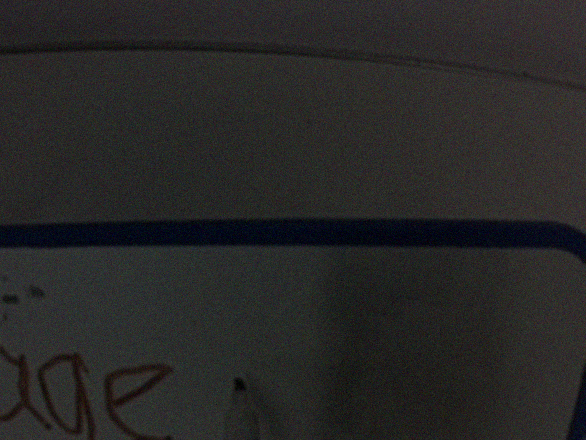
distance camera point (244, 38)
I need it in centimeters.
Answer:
Around 60.1 centimetres
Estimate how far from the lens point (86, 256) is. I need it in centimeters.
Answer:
Around 14.2 centimetres
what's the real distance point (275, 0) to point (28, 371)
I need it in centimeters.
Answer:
Around 48.7 centimetres
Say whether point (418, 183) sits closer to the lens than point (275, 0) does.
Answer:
Yes
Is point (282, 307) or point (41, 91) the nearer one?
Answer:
Point (282, 307)
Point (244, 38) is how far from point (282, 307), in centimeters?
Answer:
Around 51.2 centimetres
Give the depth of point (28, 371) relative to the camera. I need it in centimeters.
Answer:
Around 15.7 centimetres
